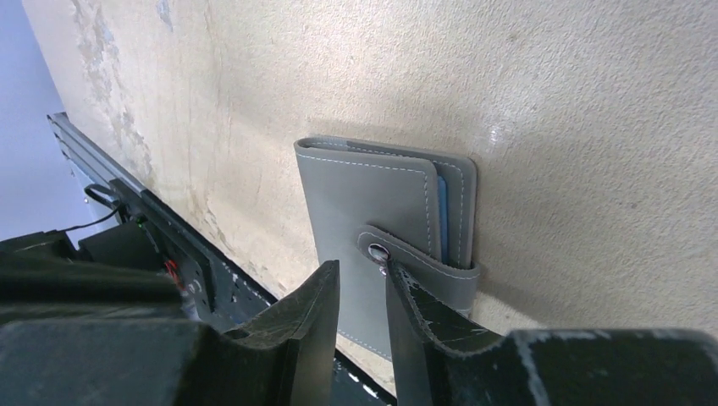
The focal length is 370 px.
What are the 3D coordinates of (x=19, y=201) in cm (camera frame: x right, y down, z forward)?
(-50.0, -0.9, 52.4)

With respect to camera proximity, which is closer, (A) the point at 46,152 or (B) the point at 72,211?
(A) the point at 46,152

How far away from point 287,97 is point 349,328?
0.403 feet

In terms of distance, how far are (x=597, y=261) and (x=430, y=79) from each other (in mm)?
78

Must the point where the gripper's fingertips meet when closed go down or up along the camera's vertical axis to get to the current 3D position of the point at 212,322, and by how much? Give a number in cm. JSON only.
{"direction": "down", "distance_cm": 9.4}

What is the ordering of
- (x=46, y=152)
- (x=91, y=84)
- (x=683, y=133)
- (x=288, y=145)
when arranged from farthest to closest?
1. (x=46, y=152)
2. (x=91, y=84)
3. (x=288, y=145)
4. (x=683, y=133)

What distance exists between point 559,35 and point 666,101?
3.0 centimetres

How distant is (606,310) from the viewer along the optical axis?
0.12m

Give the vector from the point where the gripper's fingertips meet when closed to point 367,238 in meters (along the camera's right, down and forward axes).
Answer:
(0.002, -0.014, 0.006)

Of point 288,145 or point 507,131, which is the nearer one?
point 507,131

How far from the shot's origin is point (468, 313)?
0.471ft

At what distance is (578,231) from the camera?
111 millimetres

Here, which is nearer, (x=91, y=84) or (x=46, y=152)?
(x=91, y=84)

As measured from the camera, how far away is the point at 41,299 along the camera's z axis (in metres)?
0.11

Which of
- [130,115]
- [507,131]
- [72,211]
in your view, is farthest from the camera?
[72,211]

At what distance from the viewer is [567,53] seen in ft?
0.31

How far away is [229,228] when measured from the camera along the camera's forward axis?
0.28 metres

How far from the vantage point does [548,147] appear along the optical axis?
0.11m

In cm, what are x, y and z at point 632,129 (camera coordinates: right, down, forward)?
(6.7, -2.0, 9.2)

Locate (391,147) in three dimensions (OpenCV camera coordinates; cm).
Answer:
(1.0, -2.3, 14.3)

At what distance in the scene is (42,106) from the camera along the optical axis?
0.49 meters

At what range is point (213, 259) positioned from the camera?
1.054 ft

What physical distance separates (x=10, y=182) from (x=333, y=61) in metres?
0.60

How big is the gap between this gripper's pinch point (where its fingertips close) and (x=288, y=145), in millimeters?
80

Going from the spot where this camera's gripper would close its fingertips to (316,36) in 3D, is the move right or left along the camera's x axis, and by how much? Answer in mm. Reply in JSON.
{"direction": "left", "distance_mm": 18}

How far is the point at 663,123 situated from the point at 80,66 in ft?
1.51
